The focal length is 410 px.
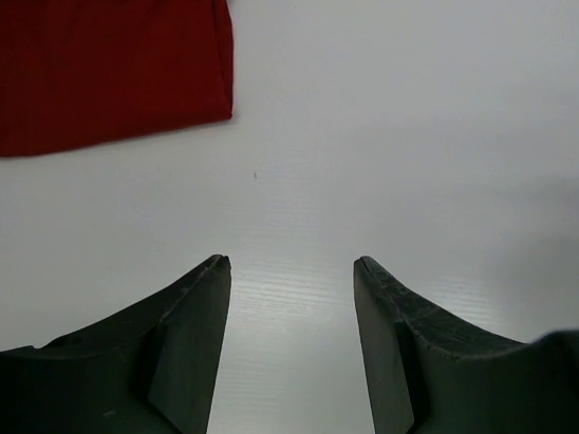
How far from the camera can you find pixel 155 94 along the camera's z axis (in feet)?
1.304

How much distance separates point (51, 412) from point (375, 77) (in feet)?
1.323

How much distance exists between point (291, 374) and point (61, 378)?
310 millimetres

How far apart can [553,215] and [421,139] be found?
0.134 meters

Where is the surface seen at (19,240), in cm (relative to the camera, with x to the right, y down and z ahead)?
(-25.2, 2.2, 39.3)

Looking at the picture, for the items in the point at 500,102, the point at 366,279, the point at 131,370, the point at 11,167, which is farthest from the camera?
the point at 11,167

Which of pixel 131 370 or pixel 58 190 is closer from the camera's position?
pixel 131 370

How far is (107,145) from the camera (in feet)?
1.349

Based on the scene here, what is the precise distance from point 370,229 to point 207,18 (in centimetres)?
26.5

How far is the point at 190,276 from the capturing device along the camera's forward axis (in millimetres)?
120

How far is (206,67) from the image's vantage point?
40.1 centimetres

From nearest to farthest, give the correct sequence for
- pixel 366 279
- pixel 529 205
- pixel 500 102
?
pixel 366 279
pixel 529 205
pixel 500 102

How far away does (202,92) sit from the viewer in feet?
1.291

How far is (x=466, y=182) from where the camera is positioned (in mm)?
367

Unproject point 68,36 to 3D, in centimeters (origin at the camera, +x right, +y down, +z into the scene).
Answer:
(-21.8, -17.8, 41.4)

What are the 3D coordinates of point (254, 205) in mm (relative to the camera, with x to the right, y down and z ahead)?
(-32, -11, 381)

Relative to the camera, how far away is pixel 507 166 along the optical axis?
36.7 cm

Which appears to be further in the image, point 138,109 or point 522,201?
point 138,109

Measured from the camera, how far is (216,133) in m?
0.404

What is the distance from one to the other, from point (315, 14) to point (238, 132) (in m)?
0.154

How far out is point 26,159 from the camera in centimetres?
41.5

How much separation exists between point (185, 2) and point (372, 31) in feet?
0.625
